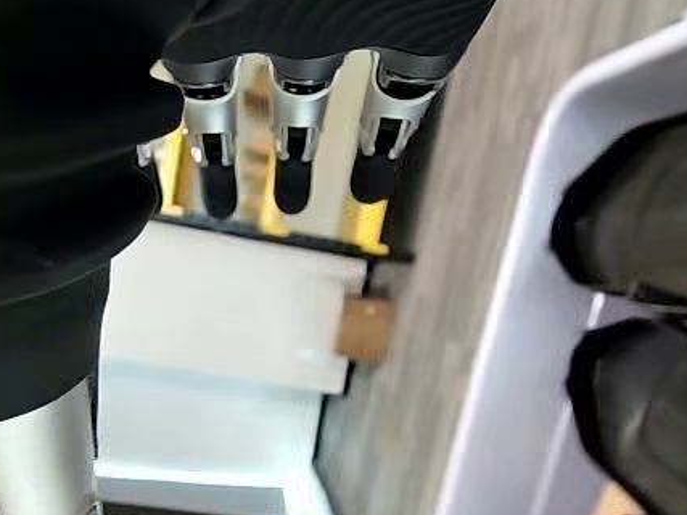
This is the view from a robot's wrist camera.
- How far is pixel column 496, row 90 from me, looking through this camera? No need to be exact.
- About 47 inches.
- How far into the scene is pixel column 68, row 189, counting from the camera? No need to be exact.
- About 2 inches.
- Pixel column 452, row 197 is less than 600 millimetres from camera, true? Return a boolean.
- False
